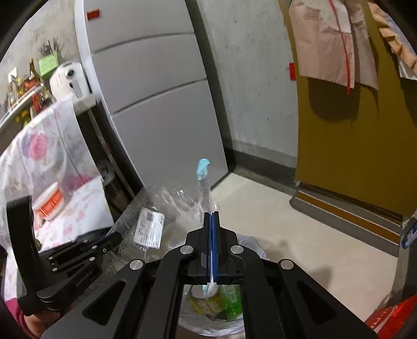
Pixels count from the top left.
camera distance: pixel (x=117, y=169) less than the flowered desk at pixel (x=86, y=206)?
No
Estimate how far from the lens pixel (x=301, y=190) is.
0.767 m
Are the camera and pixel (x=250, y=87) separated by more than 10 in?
Yes
